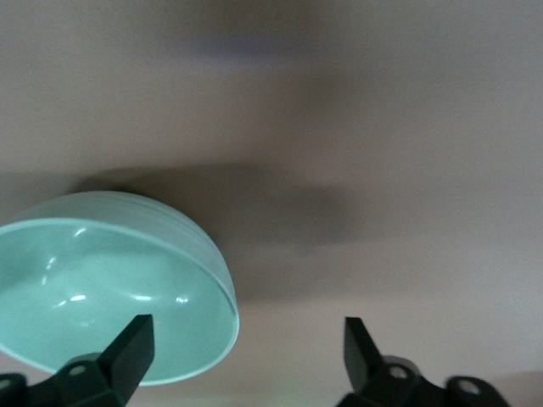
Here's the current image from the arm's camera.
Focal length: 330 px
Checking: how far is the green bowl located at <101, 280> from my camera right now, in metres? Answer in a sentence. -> The distance between the camera and the green bowl located at <101, 280> comes out to 0.216 m.
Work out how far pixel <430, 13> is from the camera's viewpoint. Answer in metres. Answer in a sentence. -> In this image, the depth of pixel <430, 13> is roughly 0.145 m.
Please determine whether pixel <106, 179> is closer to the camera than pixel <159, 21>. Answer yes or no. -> no
